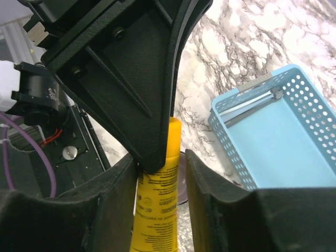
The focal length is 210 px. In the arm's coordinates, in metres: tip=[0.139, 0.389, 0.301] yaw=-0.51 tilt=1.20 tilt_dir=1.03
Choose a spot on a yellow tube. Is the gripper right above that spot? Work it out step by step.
Yellow tube: pixel (156, 210)
Spot straight below the gripper: (161, 154)
Error right in the picture ≈ -0.004 m
Error up in the picture ≈ -0.038 m
Picture right, in the arm's axes = (cos(yaw), sin(yaw)) = (cos(-0.51), sin(-0.51)) = (0.873, -0.488)
Picture up, in the arm's axes = (-sin(yaw), cos(yaw)) = (0.488, 0.873)
Move = error right · picture right + error up · picture up = -0.004 · (0.873, -0.488) + (-0.038) · (0.488, 0.873) = (-0.022, -0.031) m
Goal = tip + move = (0.139, 0.389) + (-0.022, -0.031) = (0.117, 0.358) m
Length of the move = √((-0.022)² + (-0.031)²) = 0.038 m
Lined up (within 0.02 m)? 0.038 ≥ 0.02, so no
